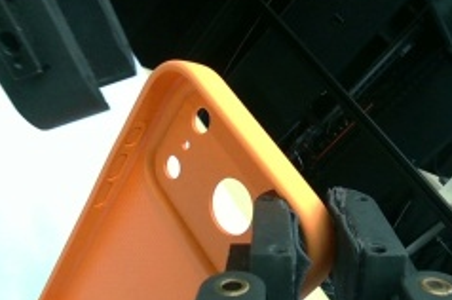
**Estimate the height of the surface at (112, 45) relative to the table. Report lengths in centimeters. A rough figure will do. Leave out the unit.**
16

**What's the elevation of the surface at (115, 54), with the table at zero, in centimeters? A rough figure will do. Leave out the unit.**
16

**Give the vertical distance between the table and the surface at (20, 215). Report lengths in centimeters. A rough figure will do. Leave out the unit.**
0

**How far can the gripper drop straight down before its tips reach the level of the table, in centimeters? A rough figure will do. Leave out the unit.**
19

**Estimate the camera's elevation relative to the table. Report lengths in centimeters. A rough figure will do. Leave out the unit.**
23

